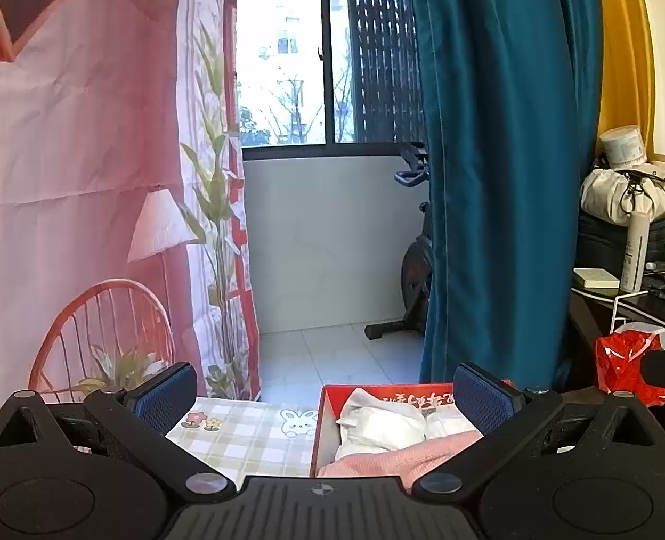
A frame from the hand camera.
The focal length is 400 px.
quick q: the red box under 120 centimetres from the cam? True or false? true
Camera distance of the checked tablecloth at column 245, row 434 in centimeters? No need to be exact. About 66 centimetres from the camera.
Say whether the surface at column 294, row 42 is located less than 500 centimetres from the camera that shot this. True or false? true
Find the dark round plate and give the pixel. The camera can't see the dark round plate from here.
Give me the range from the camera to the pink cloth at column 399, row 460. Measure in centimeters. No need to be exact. I'd say 41 centimetres.
